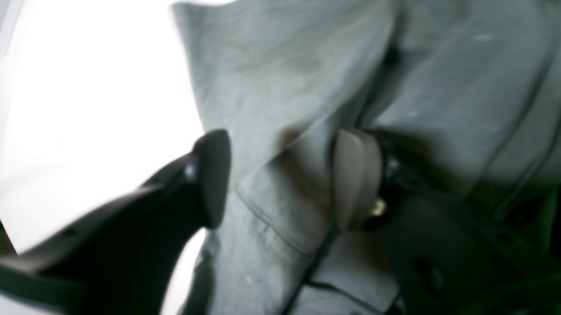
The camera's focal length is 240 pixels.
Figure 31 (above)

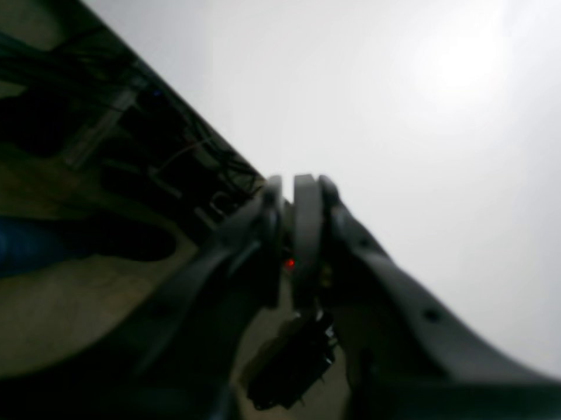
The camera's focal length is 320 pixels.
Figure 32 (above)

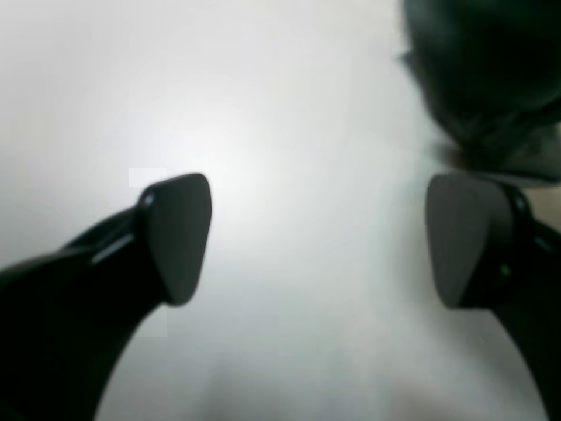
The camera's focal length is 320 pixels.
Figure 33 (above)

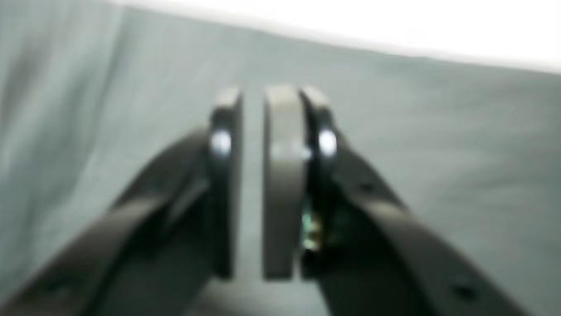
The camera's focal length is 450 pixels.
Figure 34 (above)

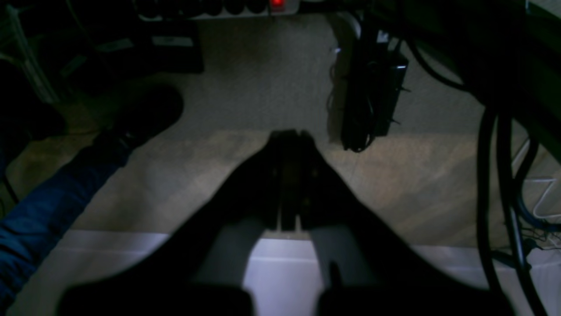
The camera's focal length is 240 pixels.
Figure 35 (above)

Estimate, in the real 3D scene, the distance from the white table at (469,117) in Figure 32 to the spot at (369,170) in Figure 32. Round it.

5 centimetres

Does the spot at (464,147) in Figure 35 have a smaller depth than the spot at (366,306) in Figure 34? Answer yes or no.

No

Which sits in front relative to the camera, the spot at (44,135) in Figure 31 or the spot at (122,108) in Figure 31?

The spot at (122,108) in Figure 31

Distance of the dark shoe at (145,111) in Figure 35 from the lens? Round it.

74 centimetres

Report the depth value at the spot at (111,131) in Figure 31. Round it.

25 centimetres

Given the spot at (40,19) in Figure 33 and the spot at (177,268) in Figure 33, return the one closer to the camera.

The spot at (177,268) in Figure 33

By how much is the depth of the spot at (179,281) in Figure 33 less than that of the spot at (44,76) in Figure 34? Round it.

10 centimetres

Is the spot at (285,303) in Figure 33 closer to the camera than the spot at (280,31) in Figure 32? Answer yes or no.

No

